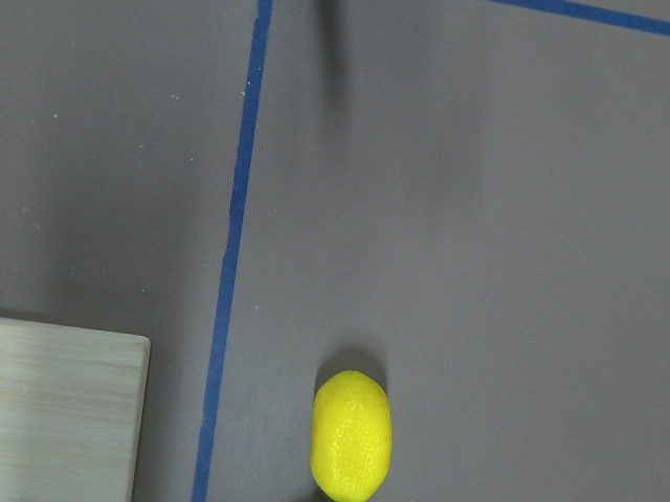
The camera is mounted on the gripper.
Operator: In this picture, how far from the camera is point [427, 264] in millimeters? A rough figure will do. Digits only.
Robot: 338
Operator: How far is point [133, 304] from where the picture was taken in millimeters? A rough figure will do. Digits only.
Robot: 325
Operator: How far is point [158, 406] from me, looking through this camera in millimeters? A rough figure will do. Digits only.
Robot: 331
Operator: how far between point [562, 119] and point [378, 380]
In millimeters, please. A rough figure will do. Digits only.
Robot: 224
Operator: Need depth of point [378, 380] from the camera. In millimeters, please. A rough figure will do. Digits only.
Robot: 340
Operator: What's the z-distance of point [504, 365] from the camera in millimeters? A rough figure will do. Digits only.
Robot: 347
